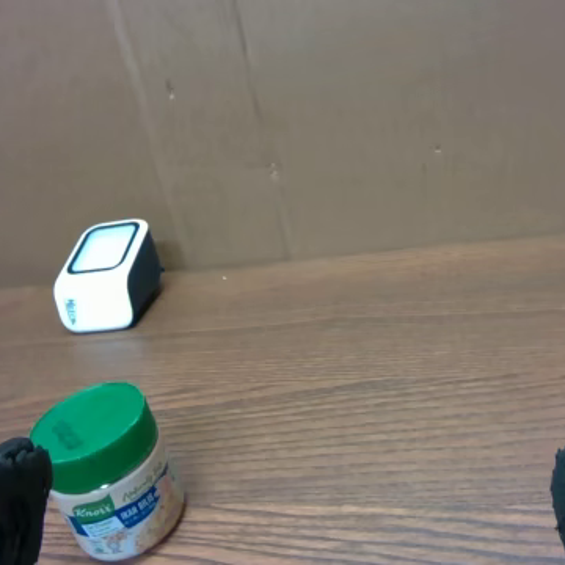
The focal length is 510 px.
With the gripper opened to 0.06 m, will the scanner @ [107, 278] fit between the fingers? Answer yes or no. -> no
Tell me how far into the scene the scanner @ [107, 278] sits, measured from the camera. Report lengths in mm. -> 549 mm from the camera.
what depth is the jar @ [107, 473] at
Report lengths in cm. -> The depth is 26.8 cm.
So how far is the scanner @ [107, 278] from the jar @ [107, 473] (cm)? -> Approximately 32.0 cm.
